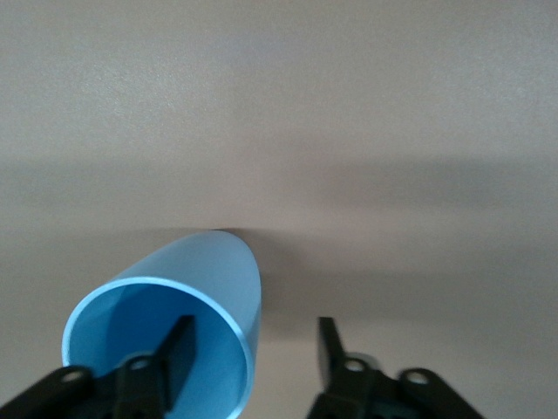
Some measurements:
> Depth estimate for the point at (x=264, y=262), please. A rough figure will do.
23 cm
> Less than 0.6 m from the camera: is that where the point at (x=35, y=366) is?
yes
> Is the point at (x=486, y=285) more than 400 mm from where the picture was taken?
no
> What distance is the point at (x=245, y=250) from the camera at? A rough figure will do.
22 cm
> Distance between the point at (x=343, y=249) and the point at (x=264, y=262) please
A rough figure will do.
5 cm
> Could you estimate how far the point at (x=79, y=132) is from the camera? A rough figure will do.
22 cm
